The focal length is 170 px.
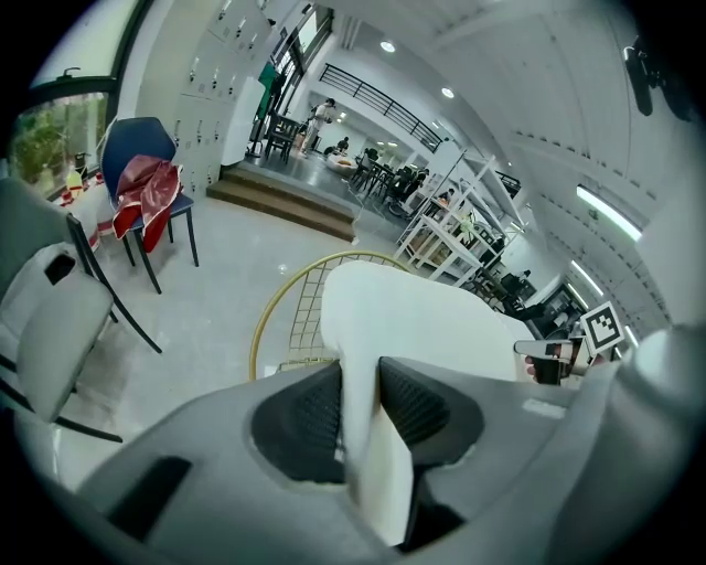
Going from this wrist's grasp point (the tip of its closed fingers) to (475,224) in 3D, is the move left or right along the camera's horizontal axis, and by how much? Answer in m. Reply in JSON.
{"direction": "right", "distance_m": 2.164}

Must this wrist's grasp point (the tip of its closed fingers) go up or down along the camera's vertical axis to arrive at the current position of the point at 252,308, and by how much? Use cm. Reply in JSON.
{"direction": "down", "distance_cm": 10.8}

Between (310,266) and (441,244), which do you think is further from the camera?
(441,244)

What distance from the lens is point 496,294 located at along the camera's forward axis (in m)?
2.88

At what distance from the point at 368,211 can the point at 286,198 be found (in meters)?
1.23

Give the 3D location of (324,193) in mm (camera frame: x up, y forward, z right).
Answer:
(1218, 2165, -459)

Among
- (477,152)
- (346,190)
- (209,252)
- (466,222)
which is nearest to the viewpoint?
(209,252)

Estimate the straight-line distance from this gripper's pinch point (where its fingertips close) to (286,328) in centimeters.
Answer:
91.7

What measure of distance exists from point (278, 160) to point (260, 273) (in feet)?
8.19

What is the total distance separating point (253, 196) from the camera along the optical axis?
1509 millimetres

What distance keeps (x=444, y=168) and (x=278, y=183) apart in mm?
6475

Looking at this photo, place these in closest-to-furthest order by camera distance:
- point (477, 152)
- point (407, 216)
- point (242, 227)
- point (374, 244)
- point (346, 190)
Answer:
point (242, 227) → point (374, 244) → point (346, 190) → point (407, 216) → point (477, 152)

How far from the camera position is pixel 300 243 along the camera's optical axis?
1526 mm

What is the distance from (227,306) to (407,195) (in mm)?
5035

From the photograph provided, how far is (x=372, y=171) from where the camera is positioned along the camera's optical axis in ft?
10.88

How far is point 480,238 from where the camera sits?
244.6cm

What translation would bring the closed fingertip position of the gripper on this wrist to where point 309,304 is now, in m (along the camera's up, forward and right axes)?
(-0.109, 1.005, -0.339)

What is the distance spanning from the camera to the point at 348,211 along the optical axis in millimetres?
2243

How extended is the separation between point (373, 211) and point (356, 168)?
230.1 cm

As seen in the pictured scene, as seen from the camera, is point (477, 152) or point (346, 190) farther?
point (477, 152)

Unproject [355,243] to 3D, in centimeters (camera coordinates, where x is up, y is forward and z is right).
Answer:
(47.4, 209.5, -2.4)

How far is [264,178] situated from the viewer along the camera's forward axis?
173.0 centimetres

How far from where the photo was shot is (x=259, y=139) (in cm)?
221.8

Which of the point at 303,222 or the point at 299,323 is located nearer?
the point at 299,323

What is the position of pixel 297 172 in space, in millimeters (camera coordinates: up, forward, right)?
(1672, 2246, -935)

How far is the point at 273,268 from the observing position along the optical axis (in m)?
1.15

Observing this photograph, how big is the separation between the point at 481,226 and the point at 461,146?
5.18 meters
